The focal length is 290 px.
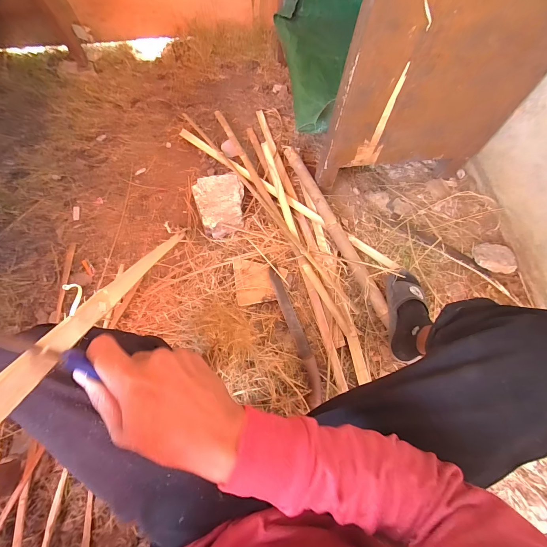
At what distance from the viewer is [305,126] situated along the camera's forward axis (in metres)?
0.779

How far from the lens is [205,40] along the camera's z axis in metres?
1.310

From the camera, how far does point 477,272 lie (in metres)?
0.891

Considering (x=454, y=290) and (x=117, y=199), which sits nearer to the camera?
(x=454, y=290)

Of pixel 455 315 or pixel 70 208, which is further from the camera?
pixel 70 208

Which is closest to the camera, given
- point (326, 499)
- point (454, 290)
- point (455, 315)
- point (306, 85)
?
point (326, 499)

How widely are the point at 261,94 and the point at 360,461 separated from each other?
136.8cm

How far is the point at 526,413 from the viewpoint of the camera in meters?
0.295

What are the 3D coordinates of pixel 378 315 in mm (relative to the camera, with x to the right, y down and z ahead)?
(298, 120, 818)

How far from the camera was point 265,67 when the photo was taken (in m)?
1.299

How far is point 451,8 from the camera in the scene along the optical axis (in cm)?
55.0

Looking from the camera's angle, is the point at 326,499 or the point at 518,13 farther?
the point at 518,13

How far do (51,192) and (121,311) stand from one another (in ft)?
1.848

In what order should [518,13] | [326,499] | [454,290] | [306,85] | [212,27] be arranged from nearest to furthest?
[326,499] < [518,13] < [454,290] < [306,85] < [212,27]

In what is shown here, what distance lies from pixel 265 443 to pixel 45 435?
0.277m

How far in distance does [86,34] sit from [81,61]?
0.190 m

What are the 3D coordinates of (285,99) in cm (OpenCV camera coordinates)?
(4.9, -73.7, 121.5)

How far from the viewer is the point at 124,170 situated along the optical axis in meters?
1.101

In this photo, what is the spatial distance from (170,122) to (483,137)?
116.3 centimetres

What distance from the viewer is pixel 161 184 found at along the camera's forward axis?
3.525 feet

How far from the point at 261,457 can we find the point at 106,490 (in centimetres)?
25.7

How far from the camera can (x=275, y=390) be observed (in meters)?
0.778

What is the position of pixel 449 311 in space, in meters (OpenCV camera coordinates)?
(0.319, 0.068, 0.519)
